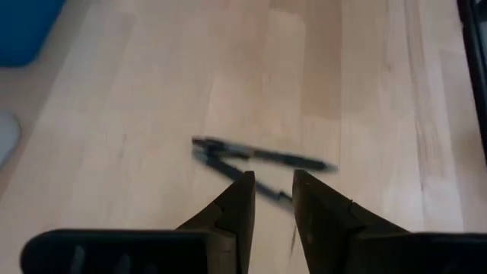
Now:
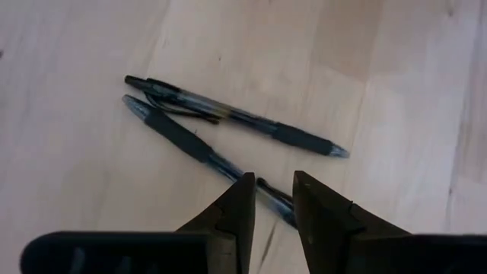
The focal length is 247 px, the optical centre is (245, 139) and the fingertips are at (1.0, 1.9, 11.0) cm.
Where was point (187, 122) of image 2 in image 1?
[231, 161]
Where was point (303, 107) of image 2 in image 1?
[301, 142]
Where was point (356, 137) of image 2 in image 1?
[341, 156]
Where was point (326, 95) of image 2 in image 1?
[314, 132]
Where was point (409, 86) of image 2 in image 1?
[371, 119]
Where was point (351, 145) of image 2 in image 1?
[339, 162]
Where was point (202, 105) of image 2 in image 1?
[237, 149]
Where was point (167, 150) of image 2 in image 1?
[220, 180]
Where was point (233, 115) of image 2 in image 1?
[257, 153]
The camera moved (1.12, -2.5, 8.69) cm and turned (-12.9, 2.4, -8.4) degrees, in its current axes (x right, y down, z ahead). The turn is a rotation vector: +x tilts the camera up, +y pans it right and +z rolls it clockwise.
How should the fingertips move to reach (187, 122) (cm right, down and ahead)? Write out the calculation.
In image 1: (231, 161)
Lens distortion: small
With the camera's turn undone = (231, 161) rotated by (12.9, -2.4, 8.4) degrees = (221, 102)
Disparity in x = 221 - 187 = 34 px
Pixels from centre = 221 - 245 = -24 px
Depth = (focal length · move right - pixels from centre · move ahead) / disparity = (247 · 1.12 - (-24) · 8.69) / 34 = (276.64 - (-208.56)) / 34 = 485.2 / 34 = 14.3 cm
Right of the camera = (x - centre x) · depth / focal length = (187 - 245) · 14.3 / 247 = -3.4 cm
Down from the camera = (y - centre y) · depth / focal length = (122 - 139) · 14.3 / 247 = -1.0 cm
Offset = (right, down, depth) - fingertips = (-3.4, -1.0, 14.3) - (1.0, 1.9, 11.0) = (-4.4, -2.9, 3.3) cm
Between the fingers? no
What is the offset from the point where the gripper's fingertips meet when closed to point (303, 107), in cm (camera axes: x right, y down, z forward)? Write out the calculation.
In image 1: (301, 142)
Lens distortion: small
With the camera's turn undone = (301, 142) rotated by (12.9, -2.4, 8.4) degrees = (294, 94)
Disparity in y = 94 - 107 = -13 px
Pixels from centre = 94 - 139 = -45 px
Depth = (focal length · move down - pixels from centre · move ahead) / disparity = (247 · (-2.5) - (-45) · 8.69) / (-13) = (-617.5 - (-391.05)) / (-13) = -226.45 / (-13) = 17.4 cm
Right of the camera = (x - centre x) · depth / focal length = (303 - 245) · 17.4 / 247 = 4.1 cm
Down from the camera = (y - centre y) · depth / focal length = (107 - 139) · 17.4 / 247 = -2.3 cm
Offset = (right, down, depth) - fingertips = (4.1, -2.3, 17.4) - (1.0, 1.9, 11.0) = (3.1, -4.2, 6.4) cm
Between the fingers? no
